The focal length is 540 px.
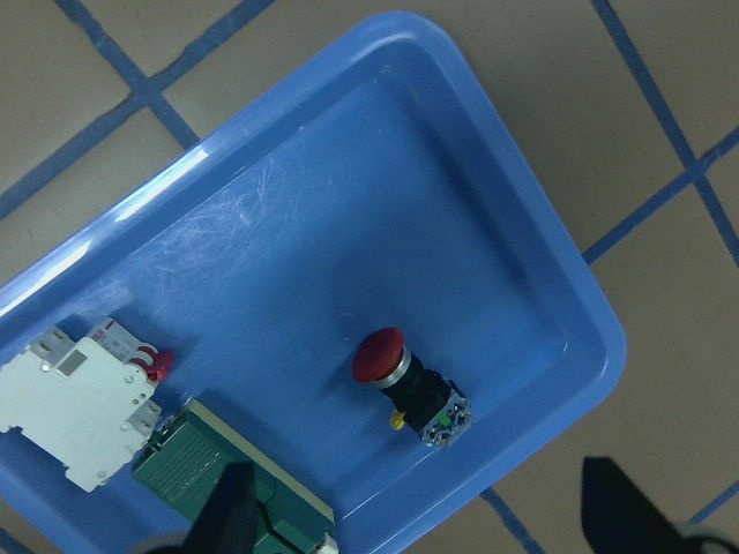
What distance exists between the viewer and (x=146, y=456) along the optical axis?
11.47 inches

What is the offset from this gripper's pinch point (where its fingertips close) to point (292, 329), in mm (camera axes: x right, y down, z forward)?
(-60, -27, 159)

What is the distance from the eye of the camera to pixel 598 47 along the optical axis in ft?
1.04

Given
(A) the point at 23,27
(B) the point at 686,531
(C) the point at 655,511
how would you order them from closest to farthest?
(C) the point at 655,511 → (A) the point at 23,27 → (B) the point at 686,531

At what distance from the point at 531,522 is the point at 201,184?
0.32 metres

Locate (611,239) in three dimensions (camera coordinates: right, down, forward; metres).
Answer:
(0.155, -0.026, 0.347)

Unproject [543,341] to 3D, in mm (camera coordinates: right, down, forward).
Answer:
(112, 41, 353)

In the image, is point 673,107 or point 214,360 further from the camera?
point 673,107

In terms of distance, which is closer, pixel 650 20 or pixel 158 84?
pixel 158 84

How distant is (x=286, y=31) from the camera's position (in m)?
0.28

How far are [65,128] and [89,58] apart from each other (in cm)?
3.8

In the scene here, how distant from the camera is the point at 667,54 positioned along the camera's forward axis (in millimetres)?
327

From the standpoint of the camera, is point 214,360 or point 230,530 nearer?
point 230,530

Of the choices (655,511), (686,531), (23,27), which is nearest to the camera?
(655,511)

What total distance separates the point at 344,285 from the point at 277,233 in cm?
5.0

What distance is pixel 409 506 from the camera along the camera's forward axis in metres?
0.34

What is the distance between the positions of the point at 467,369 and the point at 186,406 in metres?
0.17

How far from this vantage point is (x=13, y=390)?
26.1 centimetres

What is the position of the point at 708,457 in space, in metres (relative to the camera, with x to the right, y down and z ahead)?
(0.254, 0.135, 0.403)

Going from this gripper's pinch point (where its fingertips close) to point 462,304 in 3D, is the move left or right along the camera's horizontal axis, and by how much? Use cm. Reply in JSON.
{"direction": "right", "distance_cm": 4.4}

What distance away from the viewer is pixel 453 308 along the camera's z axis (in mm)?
336

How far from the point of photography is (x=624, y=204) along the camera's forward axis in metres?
0.34

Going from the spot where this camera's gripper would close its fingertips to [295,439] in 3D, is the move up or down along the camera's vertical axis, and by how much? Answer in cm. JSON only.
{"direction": "down", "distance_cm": 4.3}

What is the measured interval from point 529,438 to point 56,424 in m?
0.27

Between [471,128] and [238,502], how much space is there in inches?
8.77

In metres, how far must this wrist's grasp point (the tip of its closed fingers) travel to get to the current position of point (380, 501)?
0.21

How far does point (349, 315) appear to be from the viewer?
324 mm
